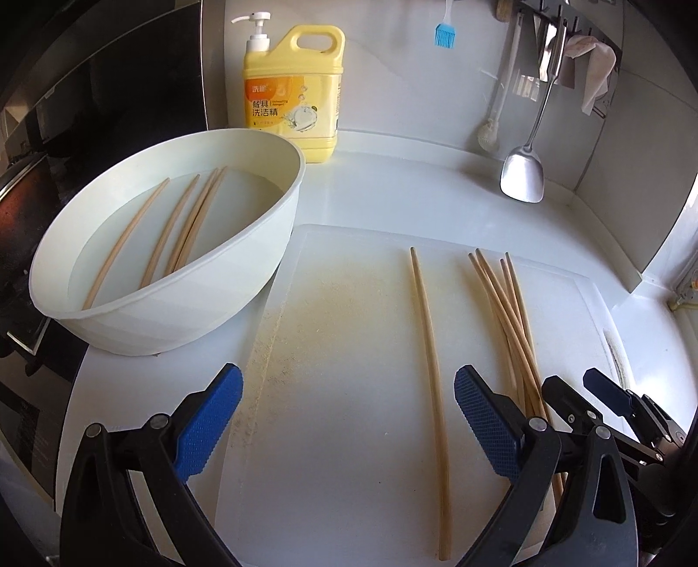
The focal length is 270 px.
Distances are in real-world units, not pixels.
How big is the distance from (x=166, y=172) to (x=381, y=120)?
347mm

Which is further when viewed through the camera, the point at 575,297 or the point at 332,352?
the point at 575,297

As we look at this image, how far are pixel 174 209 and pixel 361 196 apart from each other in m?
0.22

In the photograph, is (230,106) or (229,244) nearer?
(229,244)

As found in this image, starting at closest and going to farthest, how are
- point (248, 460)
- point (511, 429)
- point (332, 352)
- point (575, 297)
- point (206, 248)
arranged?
1. point (511, 429)
2. point (248, 460)
3. point (332, 352)
4. point (206, 248)
5. point (575, 297)

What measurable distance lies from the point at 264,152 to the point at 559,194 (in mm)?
586

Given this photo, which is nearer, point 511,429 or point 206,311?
point 511,429

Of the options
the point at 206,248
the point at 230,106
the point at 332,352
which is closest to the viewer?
the point at 332,352

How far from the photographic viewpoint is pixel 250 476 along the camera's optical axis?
11.4cm

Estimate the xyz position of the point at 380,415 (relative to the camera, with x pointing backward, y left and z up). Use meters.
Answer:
(-0.144, -0.018, -0.072)

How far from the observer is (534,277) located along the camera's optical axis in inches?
9.33

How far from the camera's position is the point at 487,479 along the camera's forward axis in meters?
0.12

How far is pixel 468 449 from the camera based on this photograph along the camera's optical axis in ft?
0.43

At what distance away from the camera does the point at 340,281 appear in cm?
20.7

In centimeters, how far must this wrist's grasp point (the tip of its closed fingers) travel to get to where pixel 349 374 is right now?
3.3

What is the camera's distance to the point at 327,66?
0.831 feet

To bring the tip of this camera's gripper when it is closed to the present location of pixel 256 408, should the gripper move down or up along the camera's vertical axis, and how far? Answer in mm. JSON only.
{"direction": "down", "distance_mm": 33}

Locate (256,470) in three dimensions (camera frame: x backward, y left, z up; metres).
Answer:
(-0.116, 0.051, -0.098)

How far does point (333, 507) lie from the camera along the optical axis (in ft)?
0.35

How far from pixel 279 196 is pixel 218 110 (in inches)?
10.23

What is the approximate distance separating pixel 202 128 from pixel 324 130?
0.643 ft

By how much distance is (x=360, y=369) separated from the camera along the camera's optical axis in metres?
0.16

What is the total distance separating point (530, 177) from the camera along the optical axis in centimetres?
34.7

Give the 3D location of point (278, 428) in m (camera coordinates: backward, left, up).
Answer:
(-0.134, 0.040, -0.077)

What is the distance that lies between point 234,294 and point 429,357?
0.440ft

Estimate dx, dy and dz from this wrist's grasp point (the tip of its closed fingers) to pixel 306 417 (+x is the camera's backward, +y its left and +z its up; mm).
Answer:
(-9, 24, -37)

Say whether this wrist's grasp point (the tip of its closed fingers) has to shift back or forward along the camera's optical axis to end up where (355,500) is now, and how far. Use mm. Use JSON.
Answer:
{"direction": "back", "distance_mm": 19}
